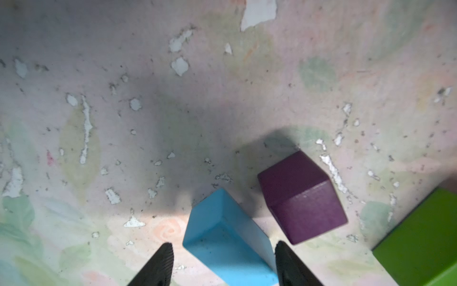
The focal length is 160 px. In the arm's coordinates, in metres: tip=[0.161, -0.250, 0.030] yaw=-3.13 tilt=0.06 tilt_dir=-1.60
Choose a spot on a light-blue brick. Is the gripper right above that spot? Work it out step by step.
Light-blue brick: at (231, 252)
Where the gripper would land: (224, 241)
Offset right in the picture: about 0.004 m
Offset up in the picture: about 0.004 m
Picture right, in the arm's axes = (cos(yaw), sin(yaw)) = (cos(-3.13), sin(-3.13)) = (-1.000, -0.012)
Picture up, in the arm's axes = (-sin(yaw), cos(yaw)) = (0.012, -1.000)
Move = offset right * picture right + offset up * picture up = 0.004 * (-1.000, -0.012) + 0.004 * (0.012, -1.000) = (-0.004, -0.004) m
Target = tip + move = (0.161, -0.250) + (-0.004, -0.004) = (0.157, -0.254) m
Length of the move = sqrt((-0.004)^2 + (-0.004)^2) = 0.006 m
Lined up (within 0.02 m)? 0.006 < 0.02, so yes
